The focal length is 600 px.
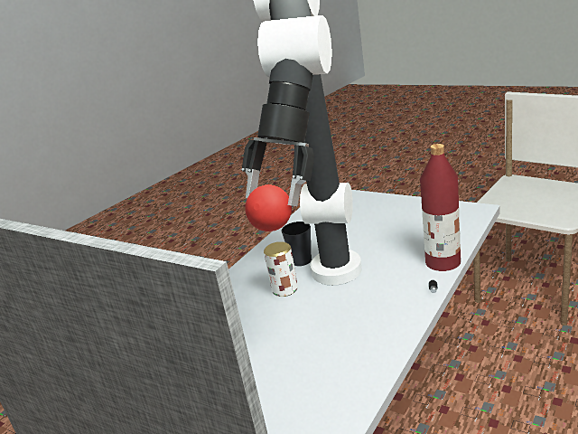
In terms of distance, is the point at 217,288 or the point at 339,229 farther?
the point at 339,229

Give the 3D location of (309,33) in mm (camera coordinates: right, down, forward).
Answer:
(34, -308, 1016)

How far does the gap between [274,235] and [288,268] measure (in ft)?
1.103

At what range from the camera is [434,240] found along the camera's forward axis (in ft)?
4.707

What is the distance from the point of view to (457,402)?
217.6 cm

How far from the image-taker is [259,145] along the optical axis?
109.1 cm

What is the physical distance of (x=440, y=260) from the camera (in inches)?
57.24

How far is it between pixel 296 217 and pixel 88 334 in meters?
1.069

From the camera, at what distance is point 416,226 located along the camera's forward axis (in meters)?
1.686

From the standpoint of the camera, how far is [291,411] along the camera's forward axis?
3.722ft

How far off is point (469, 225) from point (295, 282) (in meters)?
0.525

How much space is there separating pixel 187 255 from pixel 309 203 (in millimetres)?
760

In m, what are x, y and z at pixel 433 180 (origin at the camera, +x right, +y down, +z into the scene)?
(0.330, -0.084, 1.368)

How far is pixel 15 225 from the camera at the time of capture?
833 mm

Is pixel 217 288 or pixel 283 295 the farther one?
pixel 283 295

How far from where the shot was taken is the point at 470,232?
1.608m

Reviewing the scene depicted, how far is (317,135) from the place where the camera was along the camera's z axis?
1314mm

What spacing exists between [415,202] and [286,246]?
21.49 inches

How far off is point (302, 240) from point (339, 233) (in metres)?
0.135

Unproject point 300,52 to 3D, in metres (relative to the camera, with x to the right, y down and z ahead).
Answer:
(0.019, -0.278, 1.025)
